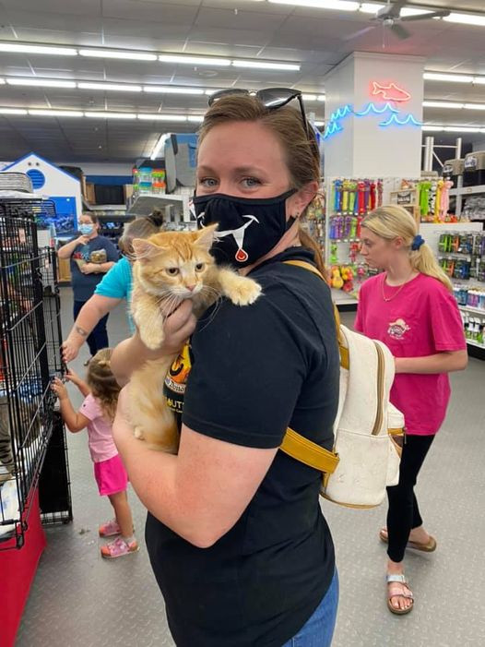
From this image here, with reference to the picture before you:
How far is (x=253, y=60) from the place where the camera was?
29.8ft

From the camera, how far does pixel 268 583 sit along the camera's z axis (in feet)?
2.83

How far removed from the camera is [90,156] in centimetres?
2041

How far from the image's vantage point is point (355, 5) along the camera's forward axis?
273 inches

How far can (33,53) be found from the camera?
8.53 metres

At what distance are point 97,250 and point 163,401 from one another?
4.82 metres

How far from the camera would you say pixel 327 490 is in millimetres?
1123

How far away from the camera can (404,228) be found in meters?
2.21

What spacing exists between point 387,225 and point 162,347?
1550mm

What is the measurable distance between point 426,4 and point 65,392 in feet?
25.3

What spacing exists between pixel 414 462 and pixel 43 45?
8968 mm

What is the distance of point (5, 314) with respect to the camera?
154 cm

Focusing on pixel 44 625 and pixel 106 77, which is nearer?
pixel 44 625

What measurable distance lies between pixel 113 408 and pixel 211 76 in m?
9.27

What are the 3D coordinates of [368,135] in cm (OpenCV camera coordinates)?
(232, -347, 912)

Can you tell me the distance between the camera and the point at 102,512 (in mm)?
2893

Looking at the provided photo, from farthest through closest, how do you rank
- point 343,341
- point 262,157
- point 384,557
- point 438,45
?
point 438,45 > point 384,557 > point 343,341 > point 262,157

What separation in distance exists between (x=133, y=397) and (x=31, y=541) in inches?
64.5

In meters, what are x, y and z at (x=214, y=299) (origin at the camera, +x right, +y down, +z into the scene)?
(-0.06, -0.05, 1.03)

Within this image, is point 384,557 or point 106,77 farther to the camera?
point 106,77

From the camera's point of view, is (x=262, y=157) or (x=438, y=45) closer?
(x=262, y=157)

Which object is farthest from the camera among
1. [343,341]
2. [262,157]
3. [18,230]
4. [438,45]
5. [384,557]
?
[438,45]

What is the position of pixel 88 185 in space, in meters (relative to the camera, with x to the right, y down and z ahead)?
(-6.02, -5.39, 19.27)
